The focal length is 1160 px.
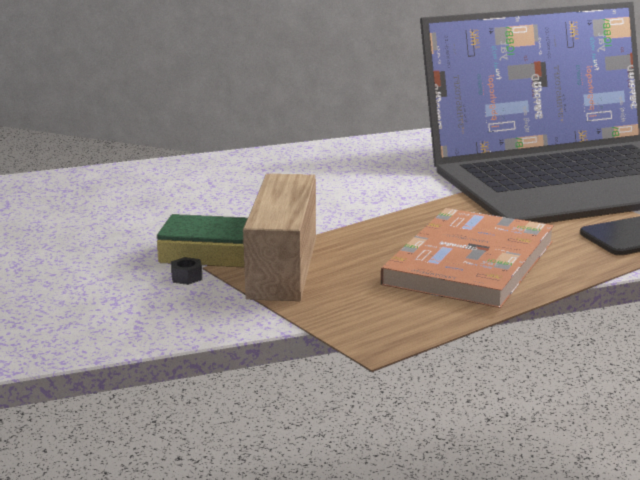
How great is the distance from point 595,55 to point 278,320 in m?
0.71

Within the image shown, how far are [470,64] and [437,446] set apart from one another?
1.05 meters

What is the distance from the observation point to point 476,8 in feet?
11.66

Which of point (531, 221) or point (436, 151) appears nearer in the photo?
point (531, 221)

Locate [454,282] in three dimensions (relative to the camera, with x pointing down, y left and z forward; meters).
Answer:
(0.043, -0.137, 1.183)

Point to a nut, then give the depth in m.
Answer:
[186,270], 1.223 m

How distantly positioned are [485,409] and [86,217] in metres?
1.33

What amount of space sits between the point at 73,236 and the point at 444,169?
0.49 meters

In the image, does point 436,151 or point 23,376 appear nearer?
point 23,376

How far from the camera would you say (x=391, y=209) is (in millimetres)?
1432

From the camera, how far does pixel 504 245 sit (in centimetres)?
126.5

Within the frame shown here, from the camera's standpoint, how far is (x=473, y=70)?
155.2 centimetres

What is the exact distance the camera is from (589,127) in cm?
160.8

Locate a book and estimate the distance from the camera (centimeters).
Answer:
(468,257), 123.5 centimeters

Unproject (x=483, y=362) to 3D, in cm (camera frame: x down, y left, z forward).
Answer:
(28.6, -38.1, 270.1)

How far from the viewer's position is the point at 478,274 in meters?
1.19

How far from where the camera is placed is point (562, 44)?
158.9cm

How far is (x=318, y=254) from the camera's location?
129.7 centimetres

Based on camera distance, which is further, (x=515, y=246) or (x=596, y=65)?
(x=596, y=65)
